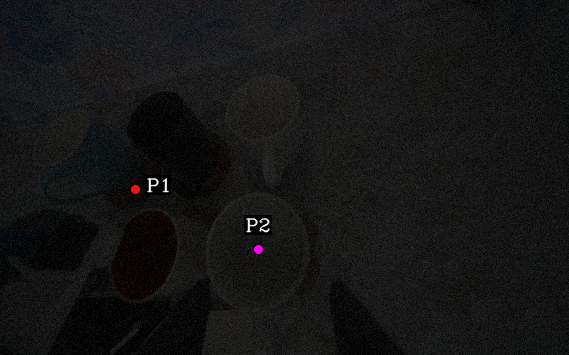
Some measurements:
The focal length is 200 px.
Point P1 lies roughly 12.8 inches from the fingertips.
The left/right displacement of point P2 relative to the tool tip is 0.4 inches left.
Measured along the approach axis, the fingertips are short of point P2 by 4.9 inches.
